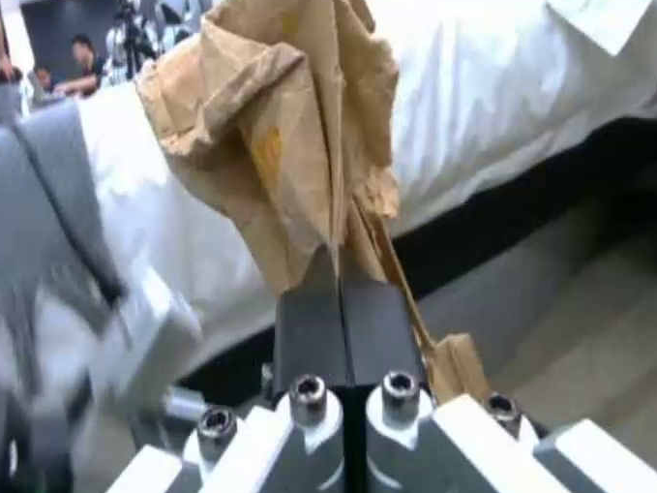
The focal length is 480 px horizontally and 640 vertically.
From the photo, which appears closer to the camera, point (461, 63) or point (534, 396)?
point (461, 63)

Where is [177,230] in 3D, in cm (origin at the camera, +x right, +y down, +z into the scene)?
(-17.9, -1.5, 55.2)

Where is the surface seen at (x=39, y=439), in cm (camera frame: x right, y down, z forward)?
(-12.8, 6.4, 20.4)

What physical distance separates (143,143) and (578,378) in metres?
0.80

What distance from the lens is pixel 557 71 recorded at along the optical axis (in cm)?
79.8

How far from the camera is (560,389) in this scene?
2.897 feet

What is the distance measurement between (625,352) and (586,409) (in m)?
0.16

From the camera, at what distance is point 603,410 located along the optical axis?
32.37 inches

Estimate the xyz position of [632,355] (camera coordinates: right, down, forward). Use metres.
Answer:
(0.555, 0.150, 0.911)

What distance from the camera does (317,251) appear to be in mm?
135

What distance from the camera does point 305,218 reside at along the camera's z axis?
13.3cm

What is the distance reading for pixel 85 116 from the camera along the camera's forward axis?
53.6 cm

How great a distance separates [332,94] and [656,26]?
35.24 inches

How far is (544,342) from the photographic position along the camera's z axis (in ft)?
3.29

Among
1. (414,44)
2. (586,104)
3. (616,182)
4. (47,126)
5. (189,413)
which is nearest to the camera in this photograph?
(189,413)

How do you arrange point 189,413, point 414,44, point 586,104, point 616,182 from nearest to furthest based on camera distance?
point 189,413 → point 414,44 → point 586,104 → point 616,182

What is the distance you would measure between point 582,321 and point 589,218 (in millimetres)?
250

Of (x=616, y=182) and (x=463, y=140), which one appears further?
(x=616, y=182)

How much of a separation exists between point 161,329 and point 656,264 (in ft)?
4.04

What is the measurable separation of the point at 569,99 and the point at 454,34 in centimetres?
23.3

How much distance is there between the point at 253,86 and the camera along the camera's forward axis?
0.432 ft

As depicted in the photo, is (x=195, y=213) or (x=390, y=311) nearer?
(x=390, y=311)

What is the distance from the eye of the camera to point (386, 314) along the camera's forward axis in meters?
0.12
